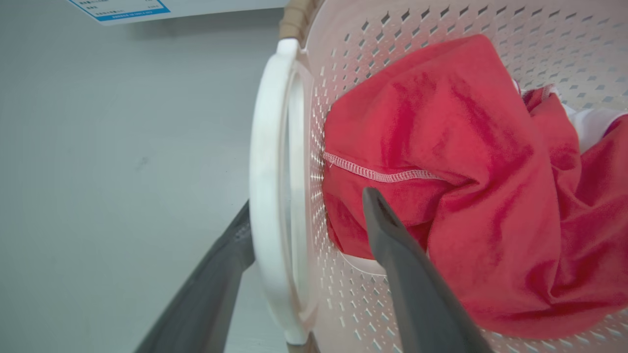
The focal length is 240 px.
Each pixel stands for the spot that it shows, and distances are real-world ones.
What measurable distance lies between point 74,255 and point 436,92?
0.38 m

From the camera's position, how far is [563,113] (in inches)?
6.83

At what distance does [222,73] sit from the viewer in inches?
9.99

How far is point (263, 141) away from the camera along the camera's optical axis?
0.257ft

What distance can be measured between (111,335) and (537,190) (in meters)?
0.42

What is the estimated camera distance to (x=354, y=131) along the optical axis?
0.544 feet

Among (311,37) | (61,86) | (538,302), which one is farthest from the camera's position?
(61,86)

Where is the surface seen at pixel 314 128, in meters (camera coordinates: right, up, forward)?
(0.000, 0.037, 0.151)

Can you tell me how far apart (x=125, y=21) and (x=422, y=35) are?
0.858 feet

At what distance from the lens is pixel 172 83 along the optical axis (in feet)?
0.83

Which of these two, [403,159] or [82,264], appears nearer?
[403,159]

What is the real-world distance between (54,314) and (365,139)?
38.9cm

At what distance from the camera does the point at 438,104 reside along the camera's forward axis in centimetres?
14.5

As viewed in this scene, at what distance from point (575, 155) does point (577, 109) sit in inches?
2.50

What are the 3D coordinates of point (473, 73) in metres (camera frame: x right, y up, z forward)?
(0.095, 0.068, 0.139)

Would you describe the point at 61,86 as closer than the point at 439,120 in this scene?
No

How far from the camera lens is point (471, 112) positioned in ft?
0.46

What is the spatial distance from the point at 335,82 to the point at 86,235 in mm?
309

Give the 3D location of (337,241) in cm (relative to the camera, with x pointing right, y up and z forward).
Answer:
(1.9, -4.6, 19.9)

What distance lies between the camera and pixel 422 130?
14.9 centimetres

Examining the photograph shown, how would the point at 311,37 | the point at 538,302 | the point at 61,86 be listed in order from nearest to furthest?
the point at 311,37
the point at 538,302
the point at 61,86

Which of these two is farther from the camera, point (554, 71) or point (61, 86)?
point (61, 86)

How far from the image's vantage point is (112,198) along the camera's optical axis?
0.25 metres
